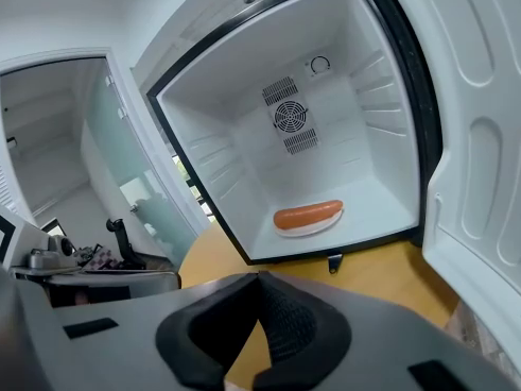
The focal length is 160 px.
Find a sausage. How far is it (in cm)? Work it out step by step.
Pixel: (287, 219)
Opposite edges: (274, 221), (340, 209)
Size in the image = sqrt((340 - 274)^2 + (221 - 209)^2) = 67 px
Physical size ≈ 16.1 cm
Depth = focal length * physical size / size in the image = 160 * 16.1 / 67 = 38.4 cm
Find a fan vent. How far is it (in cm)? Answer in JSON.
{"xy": [284, 88], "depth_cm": 36.7}
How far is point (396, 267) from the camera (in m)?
0.228
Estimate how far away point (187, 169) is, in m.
0.303
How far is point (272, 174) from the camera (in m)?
0.485
